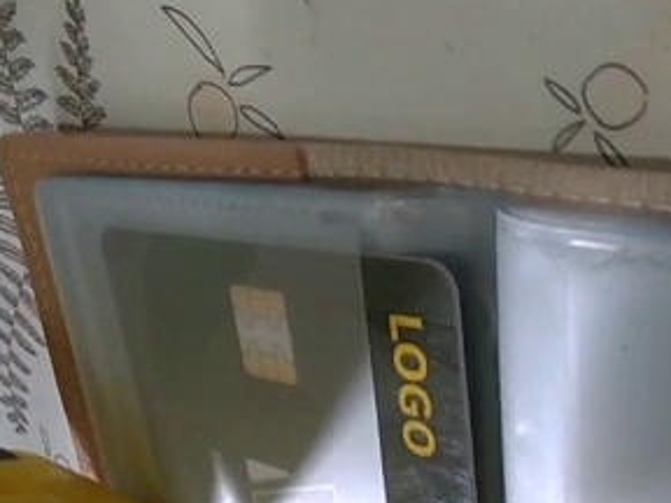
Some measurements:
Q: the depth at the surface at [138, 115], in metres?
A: Around 0.123m.
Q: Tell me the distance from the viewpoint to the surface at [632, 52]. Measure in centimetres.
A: Around 7.7cm.
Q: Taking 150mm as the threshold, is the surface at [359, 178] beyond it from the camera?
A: No.
